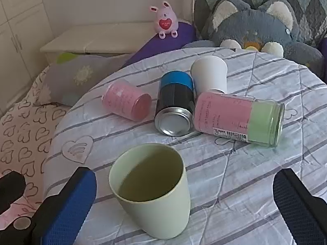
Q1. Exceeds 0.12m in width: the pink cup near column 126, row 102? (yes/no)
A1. No.

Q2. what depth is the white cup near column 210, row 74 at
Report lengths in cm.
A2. Approximately 44.9cm.

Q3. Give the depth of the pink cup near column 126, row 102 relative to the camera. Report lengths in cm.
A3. Approximately 43.0cm.

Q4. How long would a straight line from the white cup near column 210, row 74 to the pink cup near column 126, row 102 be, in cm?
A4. Approximately 15.5cm.

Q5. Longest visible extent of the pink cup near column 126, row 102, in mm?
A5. Approximately 88mm.

